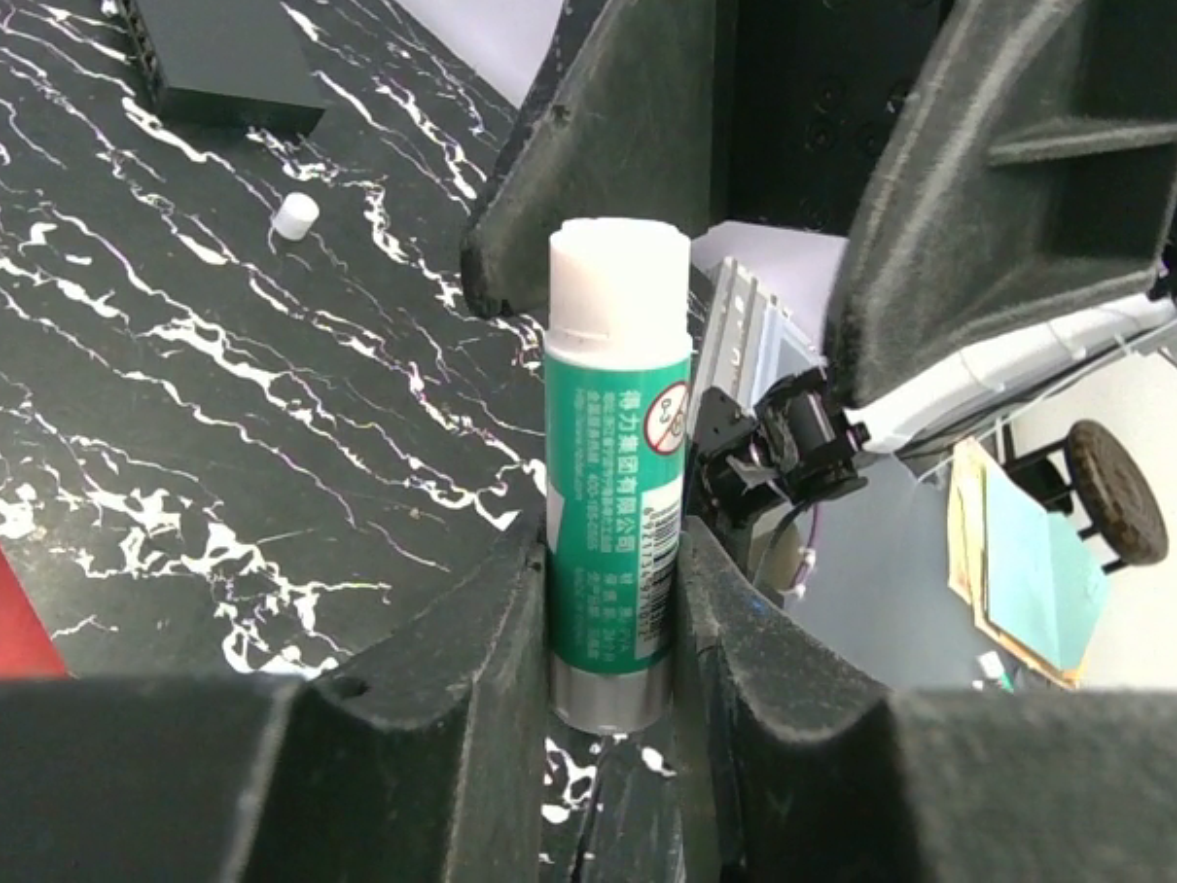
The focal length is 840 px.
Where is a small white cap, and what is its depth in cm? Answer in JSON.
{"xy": [619, 259], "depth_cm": 9.8}
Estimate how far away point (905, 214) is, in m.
0.091
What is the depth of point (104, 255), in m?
0.429
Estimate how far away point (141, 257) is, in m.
0.443
